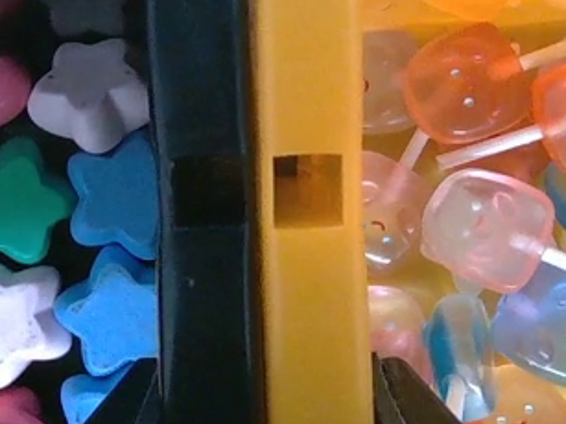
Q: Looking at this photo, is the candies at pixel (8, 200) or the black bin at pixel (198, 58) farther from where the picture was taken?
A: My answer is the candies.
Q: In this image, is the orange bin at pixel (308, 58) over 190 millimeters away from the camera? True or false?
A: False.
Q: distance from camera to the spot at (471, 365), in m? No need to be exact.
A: It's 0.13 meters away.
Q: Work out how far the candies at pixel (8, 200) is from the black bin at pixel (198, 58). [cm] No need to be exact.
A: roughly 7 centimeters
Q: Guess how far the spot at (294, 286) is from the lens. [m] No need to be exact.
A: The camera is 0.08 meters from the spot at (294, 286).
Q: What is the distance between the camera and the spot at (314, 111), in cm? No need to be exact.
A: About 8 centimeters.
